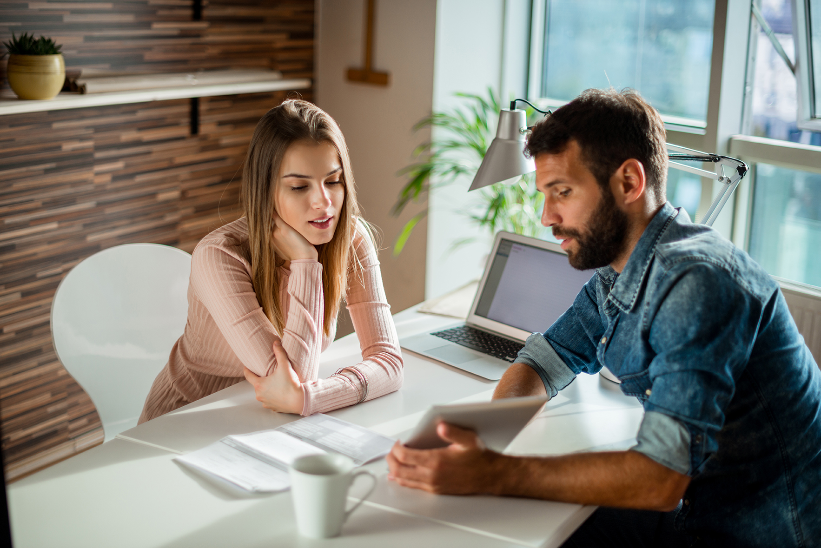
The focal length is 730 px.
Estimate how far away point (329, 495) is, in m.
1.036
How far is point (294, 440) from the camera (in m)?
1.281
